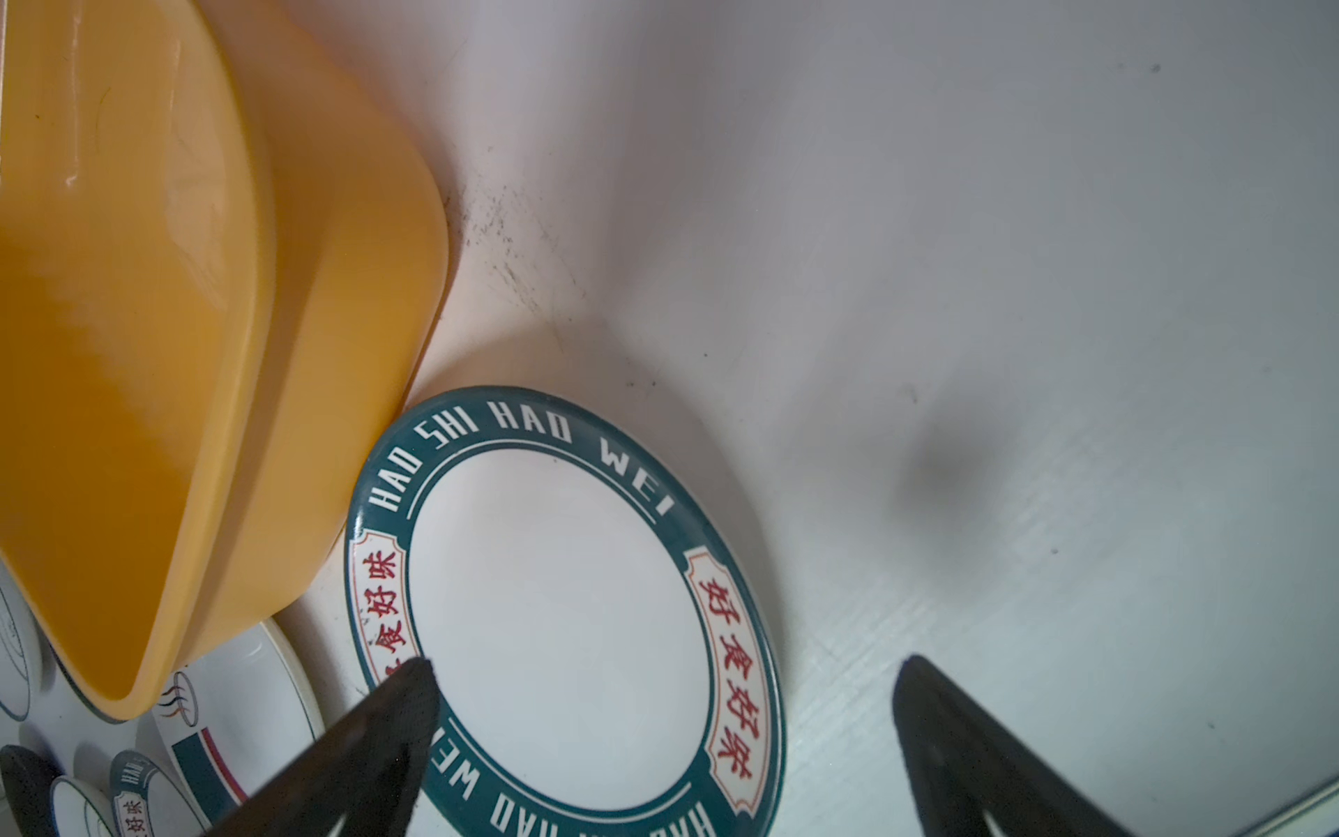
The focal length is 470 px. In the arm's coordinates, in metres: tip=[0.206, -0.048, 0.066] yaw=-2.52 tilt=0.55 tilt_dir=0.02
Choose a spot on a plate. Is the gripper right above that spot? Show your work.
Plate: pixel (541, 565)
Spot straight below the gripper: (726, 585)
Error right in the image ~ -0.075 m
Error up in the image ~ -0.016 m (measured parallel to the ground, though from here the point appears above the landing spot)
Image right, in the arm's axes = (cos(yaw), sin(yaw)) = (cos(-2.52), sin(-2.52)) = (-0.813, -0.582)
Image up, in the arm's axes = (-sin(yaw), cos(yaw)) = (0.582, -0.813)
Move = error right * image right + error up * image up = -0.075 * (-0.813, -0.582) + (-0.016) * (0.582, -0.813) = (0.052, 0.057) m
Target = tip + move = (0.206, -0.048) + (0.052, 0.057) = (0.258, 0.009) m
Distance to move = sqrt(0.052**2 + 0.057**2) = 0.077 m
Lined up (within 0.02 m)? 0.077 >= 0.02, so no
